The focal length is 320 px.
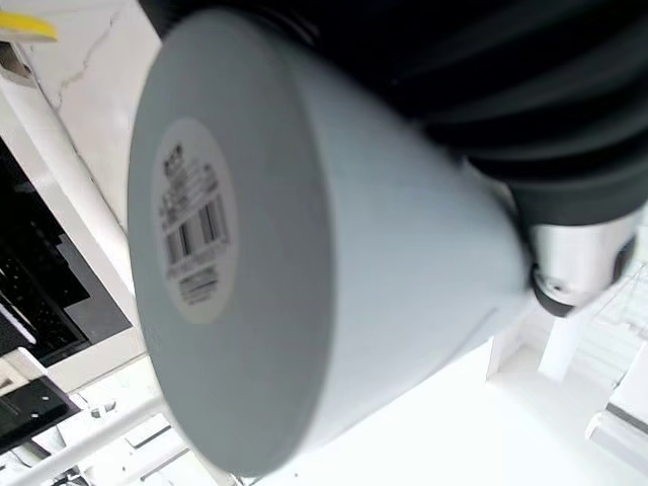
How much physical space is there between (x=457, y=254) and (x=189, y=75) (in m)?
0.061

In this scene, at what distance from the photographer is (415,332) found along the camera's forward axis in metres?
0.059

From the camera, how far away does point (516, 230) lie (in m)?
0.076

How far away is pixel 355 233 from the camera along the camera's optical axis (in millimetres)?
47

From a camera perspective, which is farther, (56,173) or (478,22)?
(56,173)

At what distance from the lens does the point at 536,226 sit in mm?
72

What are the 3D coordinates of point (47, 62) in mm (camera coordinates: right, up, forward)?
(-809, 566, 890)

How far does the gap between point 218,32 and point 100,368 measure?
106.9cm

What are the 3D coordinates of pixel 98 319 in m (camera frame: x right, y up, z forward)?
(-0.592, -0.147, 0.808)

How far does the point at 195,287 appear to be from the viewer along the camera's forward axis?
67 mm

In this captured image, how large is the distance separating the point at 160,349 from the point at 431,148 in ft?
0.256

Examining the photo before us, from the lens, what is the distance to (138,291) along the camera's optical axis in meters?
0.090

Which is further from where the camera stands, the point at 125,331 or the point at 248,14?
the point at 125,331

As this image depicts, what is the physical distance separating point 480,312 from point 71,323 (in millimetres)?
988

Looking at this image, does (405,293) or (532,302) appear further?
(532,302)

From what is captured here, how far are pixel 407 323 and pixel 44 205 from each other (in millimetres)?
865

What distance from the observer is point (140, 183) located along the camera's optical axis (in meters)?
0.081

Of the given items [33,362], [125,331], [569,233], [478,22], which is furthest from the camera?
[125,331]

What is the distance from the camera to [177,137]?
0.213 feet

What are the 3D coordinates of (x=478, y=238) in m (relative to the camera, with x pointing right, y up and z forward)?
(0.030, 0.005, 0.066)

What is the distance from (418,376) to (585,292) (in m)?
0.052

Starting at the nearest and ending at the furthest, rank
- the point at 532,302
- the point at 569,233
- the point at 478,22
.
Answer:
the point at 478,22, the point at 569,233, the point at 532,302

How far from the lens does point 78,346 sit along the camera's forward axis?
813 millimetres
